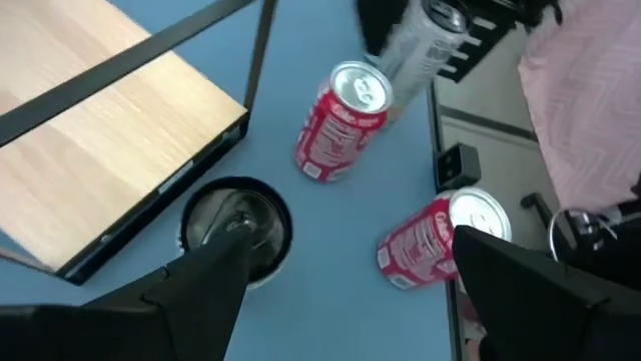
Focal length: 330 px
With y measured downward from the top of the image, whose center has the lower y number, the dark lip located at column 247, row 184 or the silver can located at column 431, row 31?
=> The silver can
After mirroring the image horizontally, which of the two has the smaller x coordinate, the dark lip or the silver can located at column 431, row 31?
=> The silver can
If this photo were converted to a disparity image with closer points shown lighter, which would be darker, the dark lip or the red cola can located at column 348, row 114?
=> The red cola can
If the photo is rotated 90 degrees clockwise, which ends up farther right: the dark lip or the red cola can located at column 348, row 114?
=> The red cola can
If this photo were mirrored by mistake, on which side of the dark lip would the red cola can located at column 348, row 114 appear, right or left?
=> Left
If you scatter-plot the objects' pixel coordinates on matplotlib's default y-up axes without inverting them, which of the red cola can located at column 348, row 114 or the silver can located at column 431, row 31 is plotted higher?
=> The red cola can
